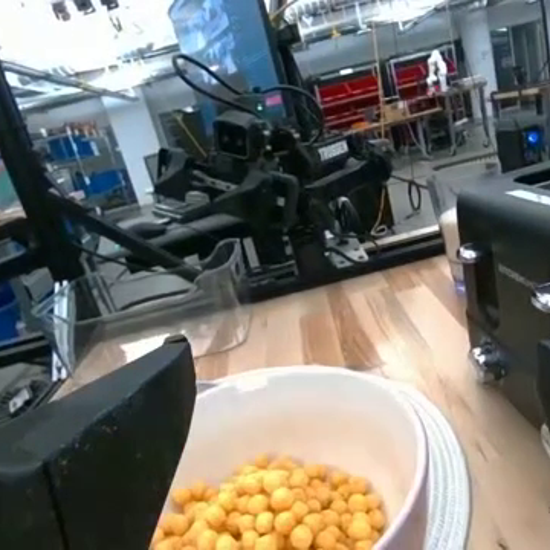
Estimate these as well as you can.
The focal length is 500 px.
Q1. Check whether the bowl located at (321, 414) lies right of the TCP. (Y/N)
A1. N

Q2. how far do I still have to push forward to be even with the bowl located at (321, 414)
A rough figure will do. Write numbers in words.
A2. eighteen centimetres

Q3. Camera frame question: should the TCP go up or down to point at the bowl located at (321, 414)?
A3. down

